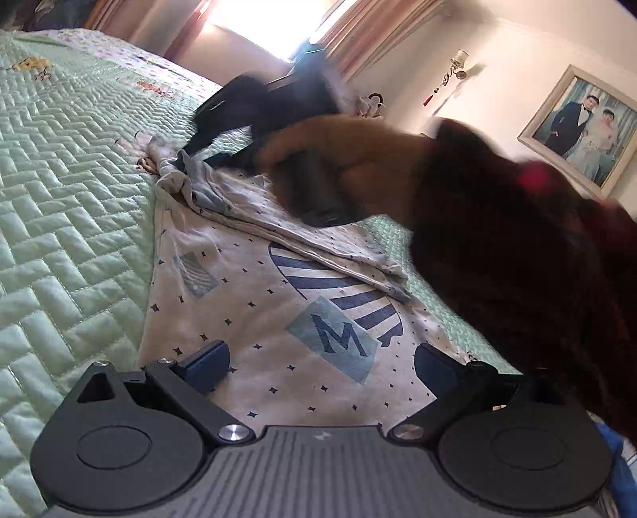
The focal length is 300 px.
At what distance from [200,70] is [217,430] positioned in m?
2.401

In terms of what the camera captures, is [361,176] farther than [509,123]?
No

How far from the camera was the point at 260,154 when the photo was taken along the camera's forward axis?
0.221 meters

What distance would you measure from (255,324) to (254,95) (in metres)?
0.181

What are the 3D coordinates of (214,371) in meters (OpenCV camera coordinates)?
(-0.047, 0.042, 0.120)

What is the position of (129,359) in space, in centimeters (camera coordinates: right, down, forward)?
(-8.1, 3.5, 10.3)

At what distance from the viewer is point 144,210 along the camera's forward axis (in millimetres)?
181

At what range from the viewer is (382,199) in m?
0.184

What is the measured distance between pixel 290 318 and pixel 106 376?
5.24 inches

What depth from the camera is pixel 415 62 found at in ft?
7.157

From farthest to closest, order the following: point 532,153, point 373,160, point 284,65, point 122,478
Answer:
point 284,65 → point 532,153 → point 373,160 → point 122,478

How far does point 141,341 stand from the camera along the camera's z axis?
0.369ft

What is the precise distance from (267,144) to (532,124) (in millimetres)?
2087

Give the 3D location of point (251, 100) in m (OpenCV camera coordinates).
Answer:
(-0.058, -0.144, 0.210)

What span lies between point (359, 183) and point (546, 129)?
2.048 meters

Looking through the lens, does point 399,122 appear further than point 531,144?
Yes

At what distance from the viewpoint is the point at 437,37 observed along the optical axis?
203.9 centimetres

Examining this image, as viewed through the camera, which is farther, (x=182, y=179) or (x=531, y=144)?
(x=531, y=144)

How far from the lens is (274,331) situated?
17.8 centimetres

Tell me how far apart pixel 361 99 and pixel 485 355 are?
8.217 feet

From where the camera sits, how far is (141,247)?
15.5 centimetres

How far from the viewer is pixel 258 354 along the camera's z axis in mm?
156

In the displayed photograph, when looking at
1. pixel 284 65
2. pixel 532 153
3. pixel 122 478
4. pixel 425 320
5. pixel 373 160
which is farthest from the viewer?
pixel 284 65
